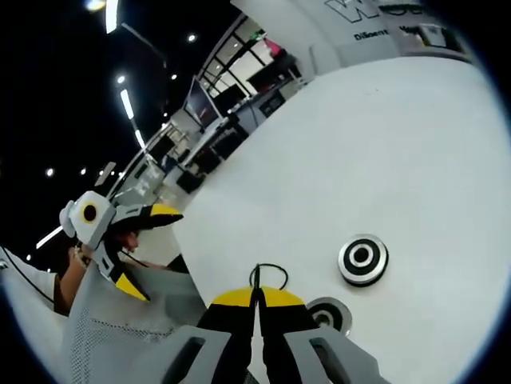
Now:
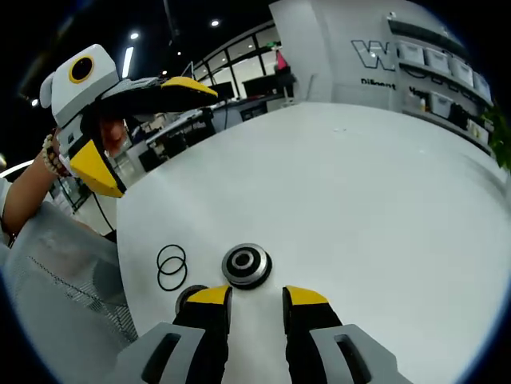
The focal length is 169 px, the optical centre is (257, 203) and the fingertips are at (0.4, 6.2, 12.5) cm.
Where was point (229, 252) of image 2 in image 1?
[342, 251]
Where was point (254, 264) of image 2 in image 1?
[375, 256]
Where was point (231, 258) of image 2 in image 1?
[348, 256]
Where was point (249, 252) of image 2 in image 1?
[366, 245]
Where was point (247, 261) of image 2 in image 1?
[366, 256]
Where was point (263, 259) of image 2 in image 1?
[382, 247]
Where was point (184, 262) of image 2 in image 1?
[286, 278]
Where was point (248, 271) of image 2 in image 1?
[372, 265]
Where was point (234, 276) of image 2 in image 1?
[358, 276]
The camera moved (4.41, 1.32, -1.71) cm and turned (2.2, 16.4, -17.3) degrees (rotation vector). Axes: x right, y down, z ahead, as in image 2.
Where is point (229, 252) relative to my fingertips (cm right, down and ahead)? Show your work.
Match in image 1: (342, 251)
Lens distortion: too large to triangulate
Estimated depth ≈ 15.2 cm
Right of the camera ≈ -2.6 cm
Down from the camera ≈ 4.6 cm
Offset = (right, down, depth) - fingertips = (-2.6, 4.6, 15.2) - (0.4, 6.2, 12.5) = (-3.0, -1.6, 2.7) cm
Between the fingers? no
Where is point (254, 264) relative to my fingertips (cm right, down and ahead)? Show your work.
Match in image 1: (375, 256)
Lens distortion: too large to triangulate
Estimated depth ≈ 13.6 cm
Right of the camera ≈ -0.3 cm
Down from the camera ≈ 5.1 cm
Offset = (right, down, depth) - fingertips = (-0.3, 5.1, 13.6) - (0.4, 6.2, 12.5) = (-0.7, -1.1, 1.1) cm
Between the fingers? maybe
